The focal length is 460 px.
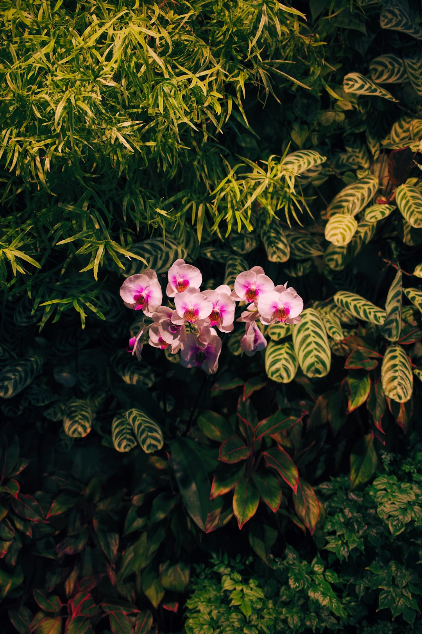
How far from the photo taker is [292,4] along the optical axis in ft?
5.93

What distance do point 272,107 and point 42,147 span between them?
0.99 metres

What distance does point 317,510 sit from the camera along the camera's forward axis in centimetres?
155

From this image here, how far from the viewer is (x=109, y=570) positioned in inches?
66.2

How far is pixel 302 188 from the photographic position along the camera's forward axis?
75.7 inches

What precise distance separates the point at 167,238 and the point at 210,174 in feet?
0.90

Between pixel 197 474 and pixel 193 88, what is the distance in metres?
1.24

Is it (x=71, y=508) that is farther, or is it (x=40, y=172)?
(x=71, y=508)

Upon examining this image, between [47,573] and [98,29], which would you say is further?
[47,573]

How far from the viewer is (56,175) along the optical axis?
1.38 meters

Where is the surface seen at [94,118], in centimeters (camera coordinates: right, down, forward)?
(-31, -53, 124)

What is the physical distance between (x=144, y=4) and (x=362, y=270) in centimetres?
133

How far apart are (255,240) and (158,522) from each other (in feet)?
3.57

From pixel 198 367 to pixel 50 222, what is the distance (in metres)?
0.83

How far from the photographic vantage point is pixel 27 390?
179cm

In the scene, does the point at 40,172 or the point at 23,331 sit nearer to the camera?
the point at 40,172

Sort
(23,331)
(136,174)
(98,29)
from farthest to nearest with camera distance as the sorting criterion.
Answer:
1. (23,331)
2. (136,174)
3. (98,29)

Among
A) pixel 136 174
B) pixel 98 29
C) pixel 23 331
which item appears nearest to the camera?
pixel 98 29

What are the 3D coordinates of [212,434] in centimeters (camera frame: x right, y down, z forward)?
(1, 42, 168)

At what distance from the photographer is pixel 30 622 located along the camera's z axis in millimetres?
1604

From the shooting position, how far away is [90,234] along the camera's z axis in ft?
4.40

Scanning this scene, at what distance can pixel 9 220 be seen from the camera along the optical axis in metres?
1.48

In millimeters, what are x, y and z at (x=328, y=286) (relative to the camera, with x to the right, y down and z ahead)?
(507, -131, 2006)
